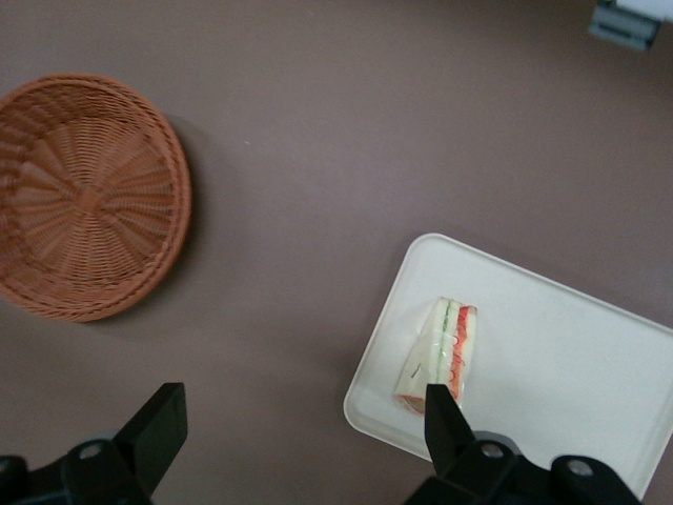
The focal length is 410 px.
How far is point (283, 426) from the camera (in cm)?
52.2
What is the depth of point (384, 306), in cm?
51.1
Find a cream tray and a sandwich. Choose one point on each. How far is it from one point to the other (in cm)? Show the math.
Cream tray: pixel (568, 369), depth ≈ 49.6 cm
Sandwich: pixel (441, 352), depth ≈ 50.0 cm
Gap across the image ≈ 15.6 cm
Depth gap = 50.0 - 49.6 = 0.4 cm
Distance = sqrt(gap across the image^2 + depth gap^2) = sqrt(15.6^2 + 0.4^2) = 15.6 cm
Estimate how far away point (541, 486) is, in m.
0.097
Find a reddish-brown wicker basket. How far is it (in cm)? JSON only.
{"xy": [84, 196], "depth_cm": 52.2}
